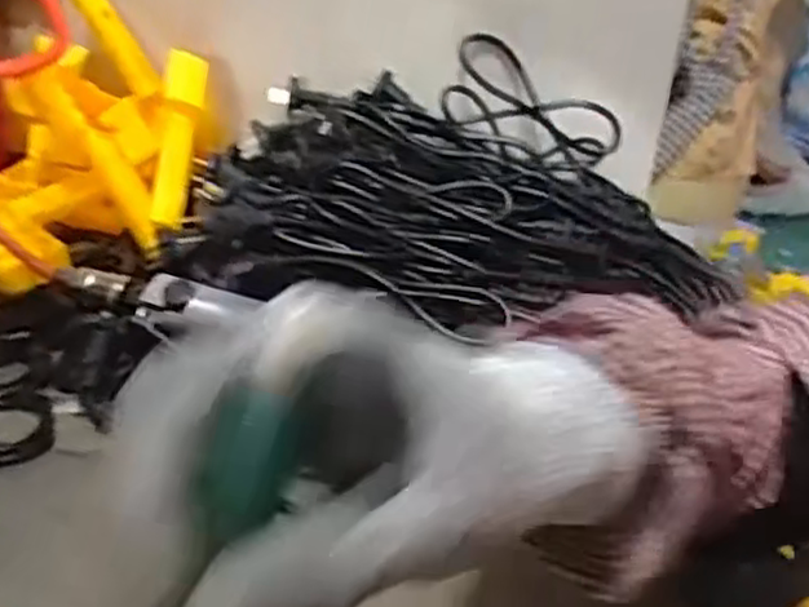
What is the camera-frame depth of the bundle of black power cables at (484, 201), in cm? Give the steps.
Opposite edges: (162, 264), (662, 229)
Physical size across the line of sight ≈ 36.3 cm
Size in pixels = √((662 − 162)² + (264 − 229)²) = 501 px
Focal length ≈ 900 px
Depth = focal length × physical size / size in pixels = 900 × 36.3 / 501 = 65.2 cm
